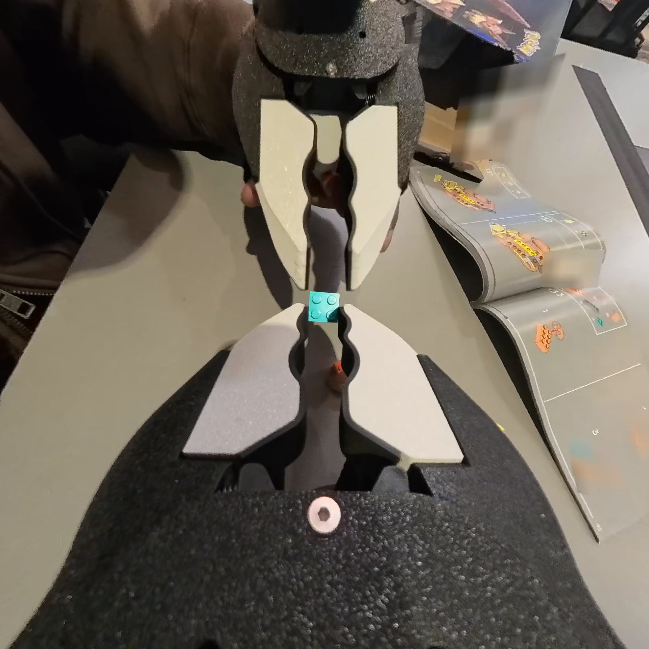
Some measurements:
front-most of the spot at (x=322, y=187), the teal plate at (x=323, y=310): the teal plate at (x=323, y=310)
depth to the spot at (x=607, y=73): 46.3 cm
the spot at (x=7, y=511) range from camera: 14.8 cm
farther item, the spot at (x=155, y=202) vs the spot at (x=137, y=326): the spot at (x=155, y=202)
